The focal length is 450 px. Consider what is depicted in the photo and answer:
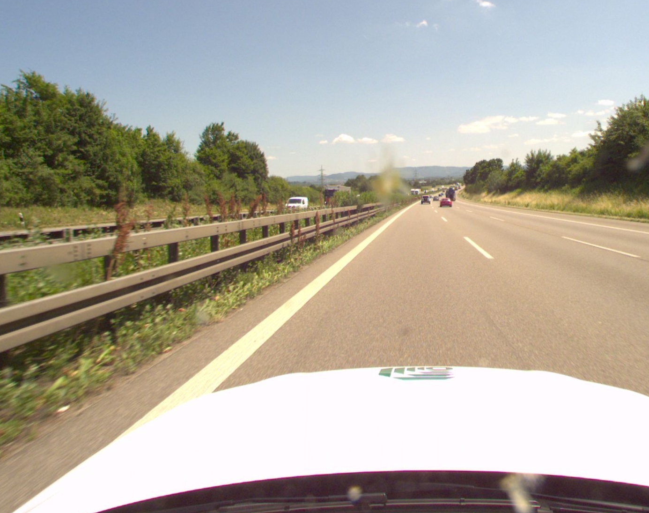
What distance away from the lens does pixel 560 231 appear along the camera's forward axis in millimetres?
18407

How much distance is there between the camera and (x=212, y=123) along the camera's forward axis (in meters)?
66.7

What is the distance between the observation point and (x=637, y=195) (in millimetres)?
32090

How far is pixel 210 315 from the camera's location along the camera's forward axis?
20.4ft

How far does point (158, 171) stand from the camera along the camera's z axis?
5199 cm

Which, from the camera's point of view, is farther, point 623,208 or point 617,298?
point 623,208

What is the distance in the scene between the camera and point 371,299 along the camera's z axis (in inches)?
279

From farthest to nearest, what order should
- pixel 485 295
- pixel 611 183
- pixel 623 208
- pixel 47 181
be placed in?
pixel 611 183 → pixel 47 181 → pixel 623 208 → pixel 485 295

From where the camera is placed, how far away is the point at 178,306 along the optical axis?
6938 mm

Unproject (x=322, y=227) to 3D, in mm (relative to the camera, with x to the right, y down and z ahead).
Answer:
(63, -975, 15298)

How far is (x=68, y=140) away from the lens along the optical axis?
3883 centimetres

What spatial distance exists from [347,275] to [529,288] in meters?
3.57

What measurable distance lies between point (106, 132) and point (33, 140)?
25.7 ft

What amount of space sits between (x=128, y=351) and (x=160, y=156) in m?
48.2

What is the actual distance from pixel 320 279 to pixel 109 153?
3881cm

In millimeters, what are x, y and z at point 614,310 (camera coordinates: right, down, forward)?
(3843, 742, 5555)

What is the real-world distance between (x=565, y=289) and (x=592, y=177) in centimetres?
4914

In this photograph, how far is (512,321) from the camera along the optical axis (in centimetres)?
540

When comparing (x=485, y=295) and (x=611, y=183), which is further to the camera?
(x=611, y=183)

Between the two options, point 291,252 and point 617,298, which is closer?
point 617,298

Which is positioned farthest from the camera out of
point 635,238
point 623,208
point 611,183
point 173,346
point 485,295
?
point 611,183

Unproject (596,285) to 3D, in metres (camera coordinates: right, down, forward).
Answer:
(4.68, 0.53, 7.21)

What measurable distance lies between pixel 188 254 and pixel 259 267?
59.8 inches
